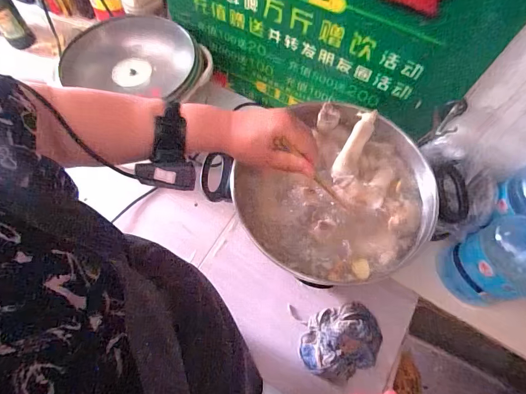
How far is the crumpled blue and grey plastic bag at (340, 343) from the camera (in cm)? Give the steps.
Endpoints: (342, 304), (342, 386)
Real size ≈ 13.7 cm
Size in the image = 386 − 304 = 82 px
Focal length ≈ 340 px
Depth = focal length × real size / size in the image = 340 × 13.7 / 82 = 56.8 cm
